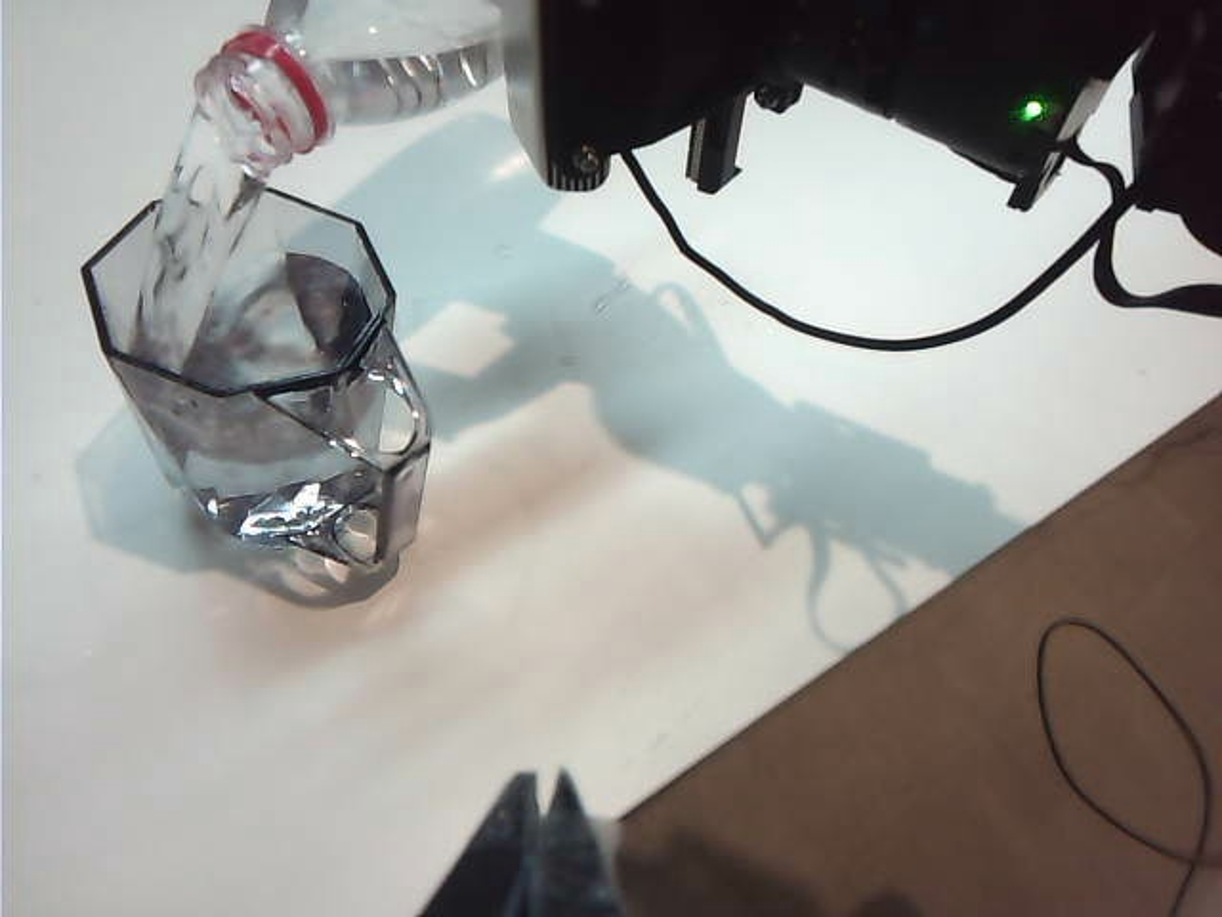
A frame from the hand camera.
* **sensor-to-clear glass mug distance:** 23.2 cm
